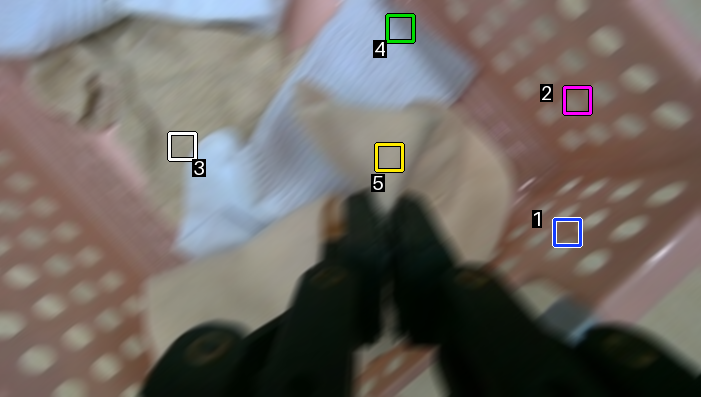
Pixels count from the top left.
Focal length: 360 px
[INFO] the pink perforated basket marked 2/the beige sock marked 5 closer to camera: The beige sock
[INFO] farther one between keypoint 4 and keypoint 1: Keypoint 4
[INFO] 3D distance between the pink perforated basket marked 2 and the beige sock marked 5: 82 mm
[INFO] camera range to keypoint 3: 157 mm
